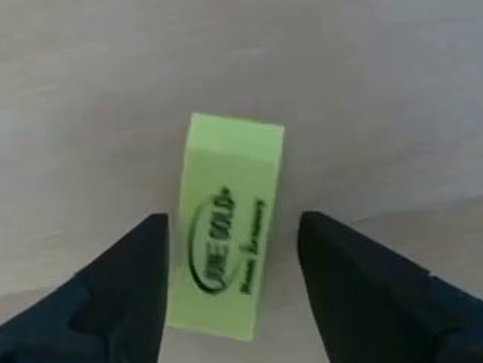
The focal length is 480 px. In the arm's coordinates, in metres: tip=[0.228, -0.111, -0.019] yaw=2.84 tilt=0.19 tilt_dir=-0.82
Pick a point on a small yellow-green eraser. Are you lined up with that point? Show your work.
Small yellow-green eraser: pixel (230, 227)
Spot straight below the gripper: (245, 236)
Error right in the image ≈ -0.002 m
Error up in the image ≈ 0.004 m
Image right, in the arm's axes = (cos(yaw), sin(yaw)) = (cos(2.84), sin(2.84)) = (-0.955, 0.297)
Image up, in the arm's axes = (-sin(yaw), cos(yaw)) = (-0.297, -0.955)
Move = error right × image right + error up × image up = -0.002 × (-0.955, 0.297) + 0.004 × (-0.297, -0.955) = (0.001, -0.004) m
New position = tip + move = (0.228, -0.111) + (0.001, -0.004) = (0.229, -0.115) m
Length of the move = √(0.001² + (-0.004)²) = 0.004 m
Lined up (within 0.02 m)? 0.004 < 0.02, so yes
